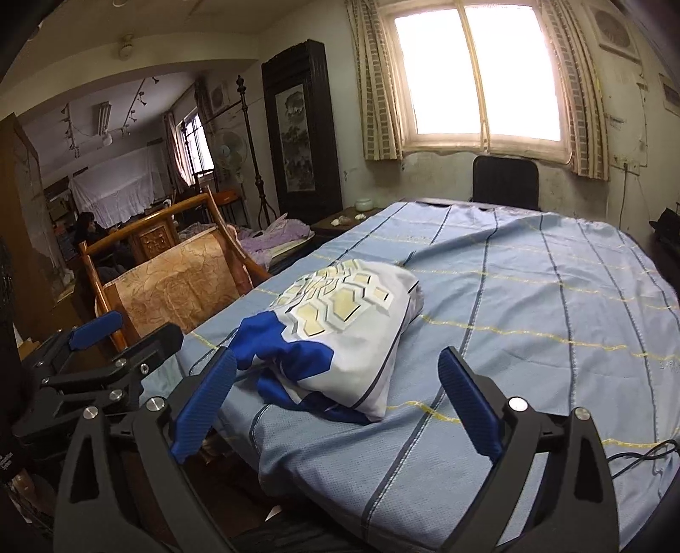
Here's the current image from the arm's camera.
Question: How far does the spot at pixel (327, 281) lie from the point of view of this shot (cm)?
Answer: Approx. 36.8 cm

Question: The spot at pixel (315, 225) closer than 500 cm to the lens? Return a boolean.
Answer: True

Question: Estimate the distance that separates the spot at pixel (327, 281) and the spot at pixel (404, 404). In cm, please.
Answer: Approx. 19.9 cm

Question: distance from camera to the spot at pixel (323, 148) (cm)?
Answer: Approx. 180.7 cm

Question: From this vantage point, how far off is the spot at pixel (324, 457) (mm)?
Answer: Approx. 198 mm

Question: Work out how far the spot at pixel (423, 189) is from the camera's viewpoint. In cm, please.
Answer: Approx. 164.6 cm

